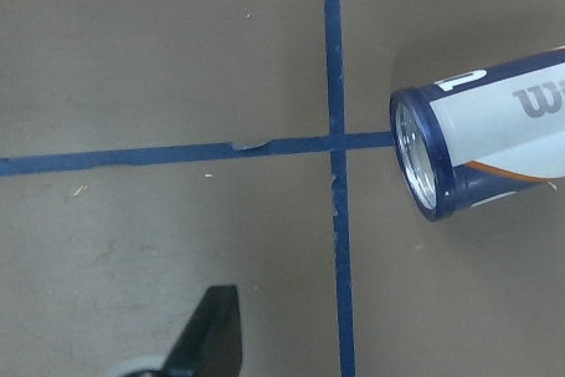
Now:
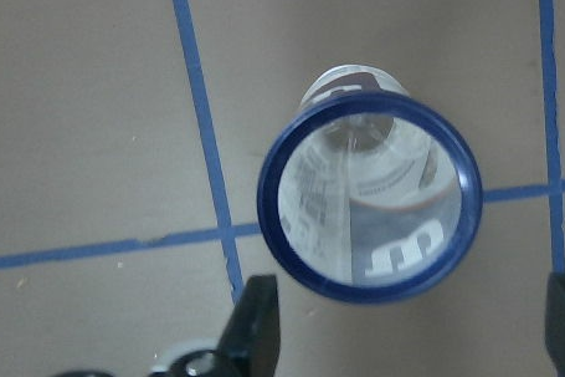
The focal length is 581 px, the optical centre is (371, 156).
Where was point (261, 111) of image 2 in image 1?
[393, 5]
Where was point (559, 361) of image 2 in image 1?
on the gripper
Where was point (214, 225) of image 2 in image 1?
[324, 133]
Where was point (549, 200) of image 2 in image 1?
out of view
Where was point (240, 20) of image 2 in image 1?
out of view
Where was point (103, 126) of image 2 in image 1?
[212, 2]
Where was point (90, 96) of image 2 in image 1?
out of view
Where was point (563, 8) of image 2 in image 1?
out of view
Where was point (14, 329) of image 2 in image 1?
[58, 252]
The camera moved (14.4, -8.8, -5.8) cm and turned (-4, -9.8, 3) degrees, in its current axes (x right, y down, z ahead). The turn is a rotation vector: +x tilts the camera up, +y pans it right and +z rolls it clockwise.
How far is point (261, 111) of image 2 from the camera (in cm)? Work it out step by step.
Same point in image 1: (393, 5)
Lens distortion: small
Without the rotation = (393, 5) rotated by (4, 9.8, -3) degrees = (486, -47)
Shift in x = 486 - 261 = 225 px
Pixels from centre = 486 - 371 = 115 px
Depth = (focal length · move right - pixels from centre · move ahead) / shift = (581 · 14.4 - 115 · (-5.8)) / 225 = (8366.4 - (-667)) / 225 = 9033.4 / 225 = 40.1 cm
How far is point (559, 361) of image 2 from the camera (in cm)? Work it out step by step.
Same point in image 1: it moves with the camera, so can't triangulate
Depth ≈ 13.7 cm
